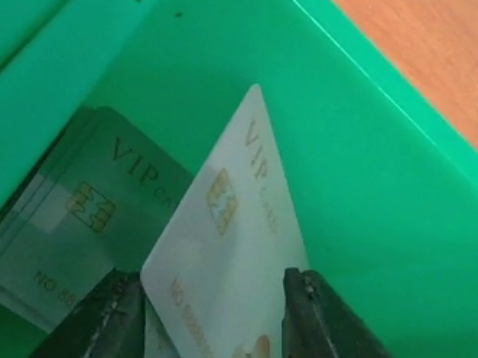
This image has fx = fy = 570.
Vertical offset of the green tray at x=201, y=10 w.r.t. gripper axis, tool frame. Answer in centimeters. Use signs: + is down. -3.8
Moving forward 3 centimetres along where it's aimed, does the hand stay short of the card at x=223, y=253? Return a boolean. False
Robot, how far forward along the gripper's pointing direction is the green tray at x=201, y=10 from your fingertips, in centimeters? 4.5
